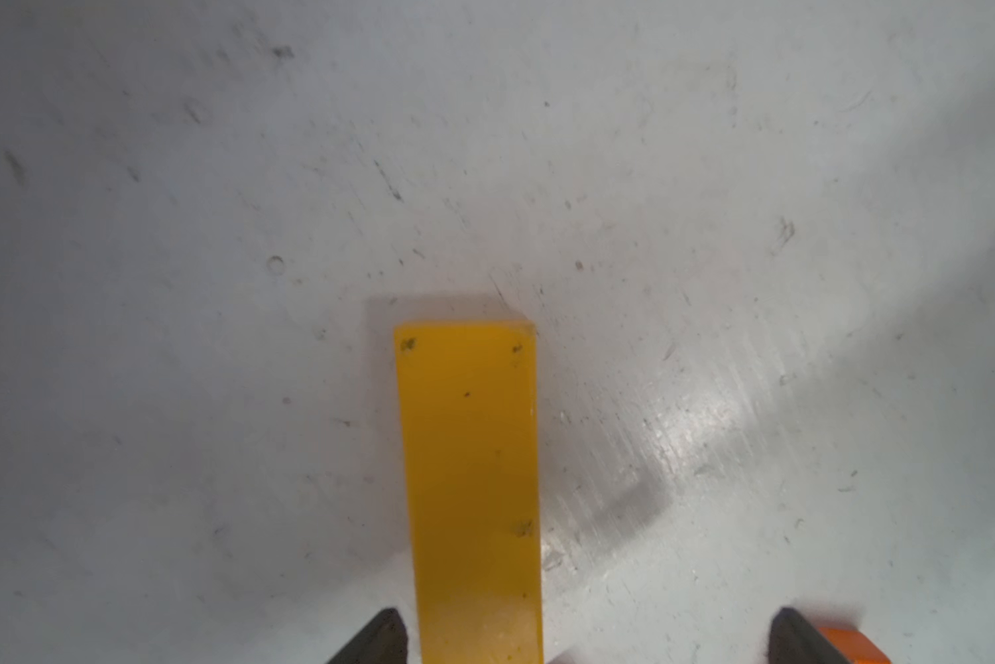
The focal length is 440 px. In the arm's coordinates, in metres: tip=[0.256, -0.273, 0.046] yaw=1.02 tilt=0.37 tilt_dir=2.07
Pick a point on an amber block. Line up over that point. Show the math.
Amber block: at (469, 516)
Where the gripper would land: (546, 547)
Gap right in the image ≈ -0.020 m
Gap up in the image ≈ 0.017 m
Image right, in the arm's axes = (cos(yaw), sin(yaw)) = (cos(1.02), sin(1.02)) = (0.523, 0.852)
Image up, in the arm's axes = (-sin(yaw), cos(yaw)) = (-0.852, 0.523)
Move = gap right × image right + gap up × image up = -0.020 × (0.523, 0.852) + 0.017 × (-0.852, 0.523) = (-0.025, -0.008) m
New position = tip + move = (0.256, -0.273) + (-0.025, -0.008) = (0.231, -0.281) m
Distance to move = √((-0.025)² + (-0.008)²) = 0.026 m
Already lined up (within 0.02 m)? 0.026 ≥ 0.02, so no
